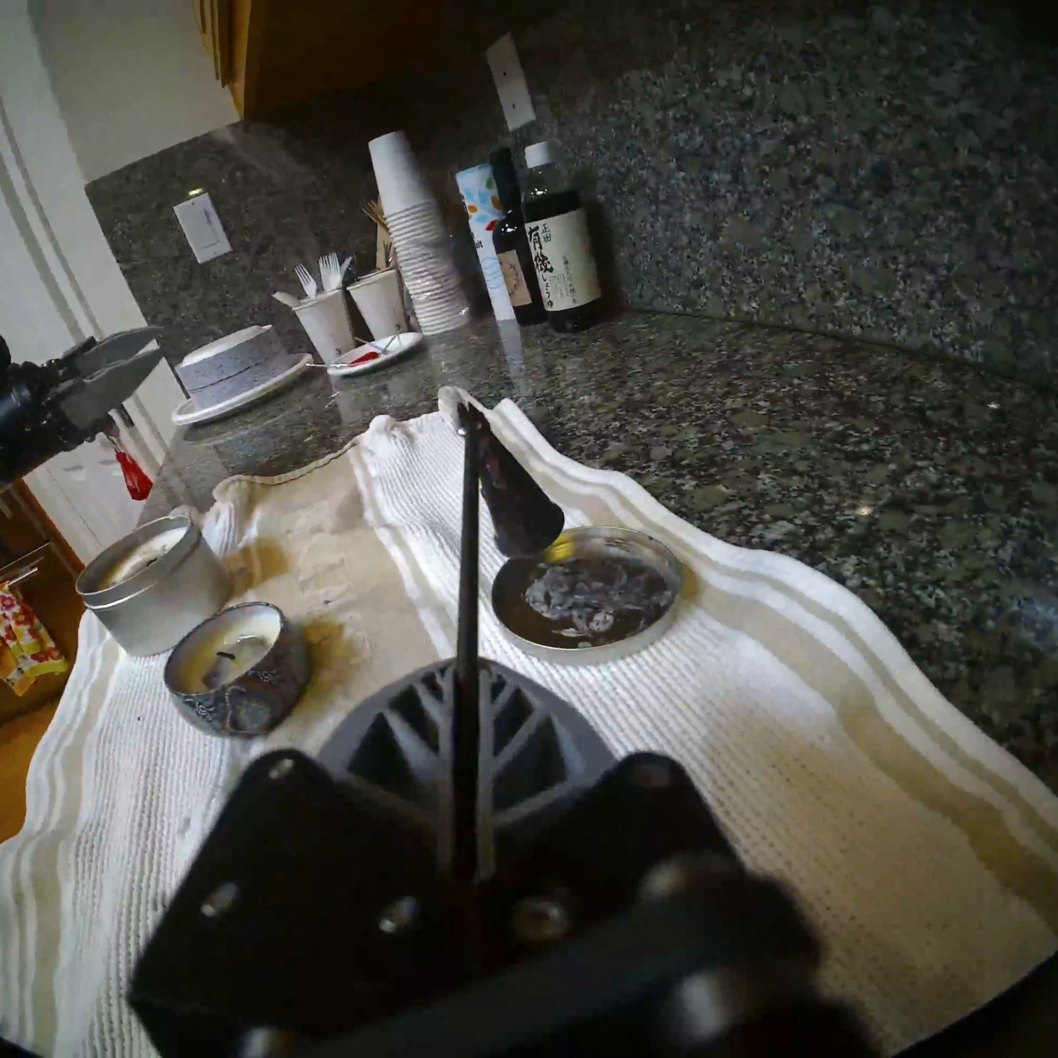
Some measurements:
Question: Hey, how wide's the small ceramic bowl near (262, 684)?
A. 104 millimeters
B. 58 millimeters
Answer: B.

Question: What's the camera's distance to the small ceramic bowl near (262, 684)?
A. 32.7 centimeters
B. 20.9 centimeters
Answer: B.

